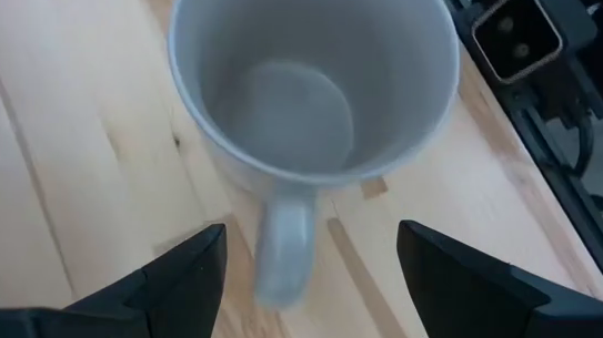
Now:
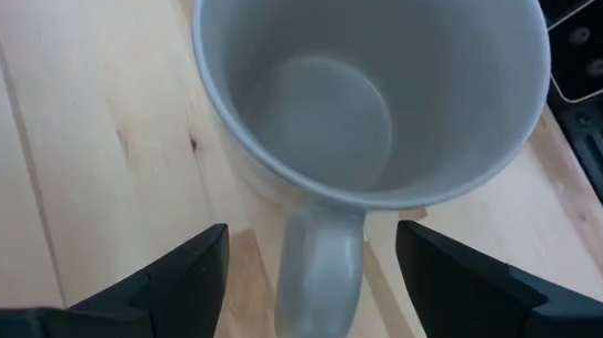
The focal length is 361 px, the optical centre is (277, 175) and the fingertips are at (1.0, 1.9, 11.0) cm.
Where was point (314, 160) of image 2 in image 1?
[284, 148]
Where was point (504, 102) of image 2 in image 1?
[427, 86]
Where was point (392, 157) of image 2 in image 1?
[352, 140]
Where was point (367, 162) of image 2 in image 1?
[330, 146]
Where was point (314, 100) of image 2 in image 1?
[281, 96]
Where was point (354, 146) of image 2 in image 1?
[318, 133]
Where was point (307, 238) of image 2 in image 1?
[277, 216]
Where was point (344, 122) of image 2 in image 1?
[309, 113]
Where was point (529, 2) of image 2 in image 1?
[433, 1]
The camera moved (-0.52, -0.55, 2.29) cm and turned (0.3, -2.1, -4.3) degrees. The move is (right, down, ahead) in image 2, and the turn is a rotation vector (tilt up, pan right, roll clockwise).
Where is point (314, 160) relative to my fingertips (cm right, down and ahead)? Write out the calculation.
Match in image 1: (284, 148)
Lens distortion: small
Corrected for the turn = (284, 148) rotated by (-0.3, 2.1, 4.3) degrees = (299, 151)
Shift in x = 299 − 314 = -15 px
Pixels from centre = 299 − 277 = 22 px
Depth = (focal length × move right − pixels from centre × move ahead) / shift = (361 × (-0.52) − 22 × 2.29) / (-15) = (-187.72 − 50.38) / (-15) = -238.1 / (-15) = 15.9 cm
Right of the camera = (x − centre x) × depth / focal length = (314 − 277) × 15.9 / 361 = 1.6 cm
Down from the camera = (y − centre y) × depth / focal length = (160 − 175) × 15.9 / 361 = -0.7 cm
From the fingertips = (right, down, depth) − fingertips = (1.6, -0.7, 15.9) − (1.0, 1.9, 11.0) = (0.6, -2.6, 4.9) cm
Between the fingers? no
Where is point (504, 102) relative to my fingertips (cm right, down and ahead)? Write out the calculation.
Match in image 1: (427, 86)
Lens distortion: small
Corrected for the turn = (427, 86) rotated by (-0.3, 2.1, 4.3) degrees = (449, 99)
Shift in x = 449 − 504 = -55 px
Pixels from centre = 449 − 277 = 172 px
Depth = (focal length × move right − pixels from centre × move ahead) / shift = (361 × (-0.52) − 172 × 2.29) / (-55) = (-187.72 − 393.88) / (-55) = -581.6 / (-55) = 10.6 cm
Right of the camera = (x − centre x) × depth / focal length = (504 − 277) × 10.6 / 361 = 6.7 cm
Down from the camera = (y − centre y) × depth / focal length = (102 − 175) × 10.6 / 361 = -2.1 cm
From the fingertips = (right, down, depth) − fingertips = (6.7, -2.1, 10.6) − (1.0, 1.9, 11.0) = (5.7, -4.0, -0.4) cm
Between the fingers? no
